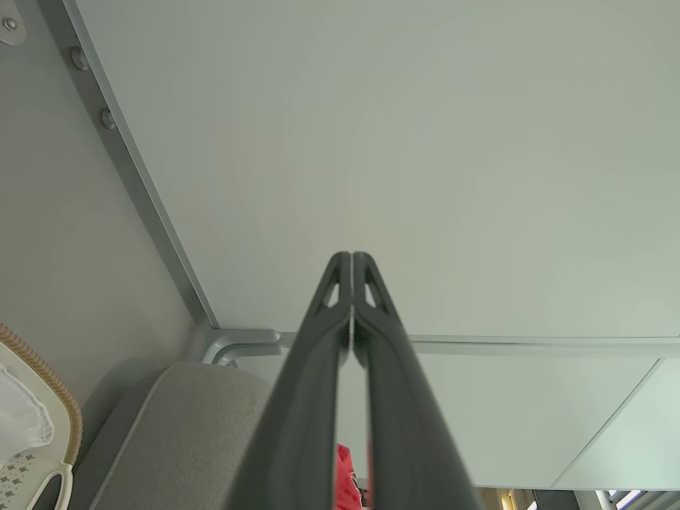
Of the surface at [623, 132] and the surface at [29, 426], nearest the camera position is the surface at [29, 426].
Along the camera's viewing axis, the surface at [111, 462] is 20.3 inches out.
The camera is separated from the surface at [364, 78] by 19.6 inches.
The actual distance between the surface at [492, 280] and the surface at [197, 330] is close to 30.3 inches.
